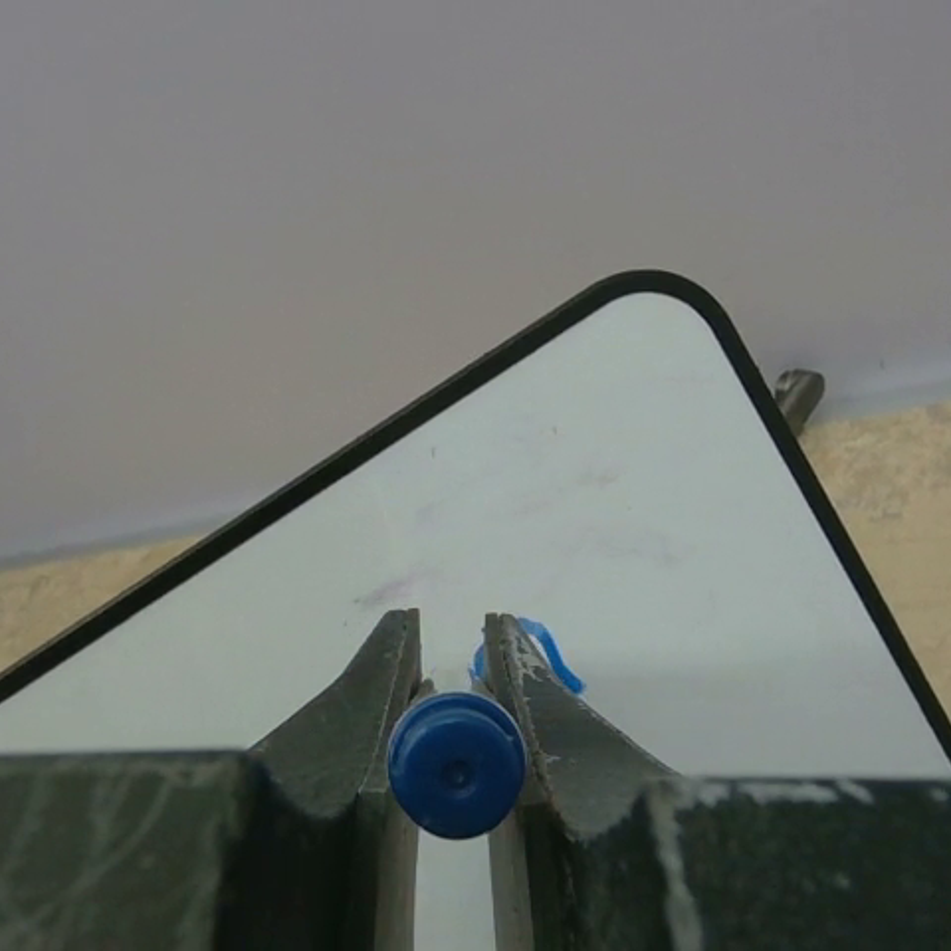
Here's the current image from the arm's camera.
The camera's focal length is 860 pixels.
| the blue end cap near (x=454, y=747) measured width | 13 millimeters |
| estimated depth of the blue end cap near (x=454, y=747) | 84 millimeters |
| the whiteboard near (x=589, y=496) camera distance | 216 millimeters |
